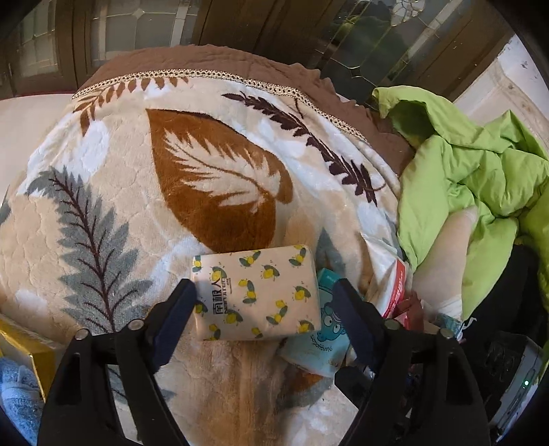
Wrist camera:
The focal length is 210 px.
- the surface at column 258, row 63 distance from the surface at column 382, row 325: 34.1 centimetres
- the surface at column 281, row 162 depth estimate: 18.4 centimetres
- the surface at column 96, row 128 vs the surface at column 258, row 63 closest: The surface at column 96, row 128
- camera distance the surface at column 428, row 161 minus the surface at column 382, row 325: 16.5 centimetres
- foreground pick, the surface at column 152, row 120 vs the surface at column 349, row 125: The surface at column 152, row 120
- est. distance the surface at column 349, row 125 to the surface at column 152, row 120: 24.9 centimetres
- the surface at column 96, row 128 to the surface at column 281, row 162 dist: 18.4 centimetres
